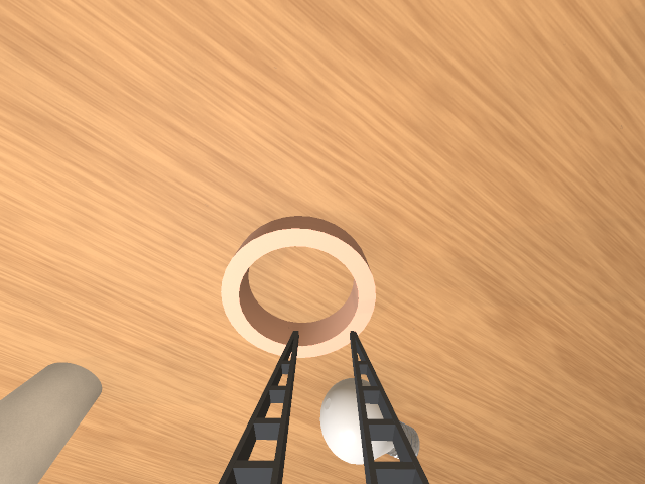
Quick one: the spot at (487, 407) or the spot at (162, 178), which is farther out from the camera? spot at (487, 407)
Quick one: the spot at (252, 187) or the spot at (569, 424), which is farther out from the camera? spot at (569, 424)
Quick one: the spot at (9, 100) or the spot at (617, 282), which is farther out from the camera? spot at (617, 282)
What's the distance to the bulb at (347, 425) from the camera position? Report lengths in mm. Number only. 179
What's the length of the vector from the bulb at (347, 425) to the spot at (569, 424)? Report lengths in mm. Number only. 247
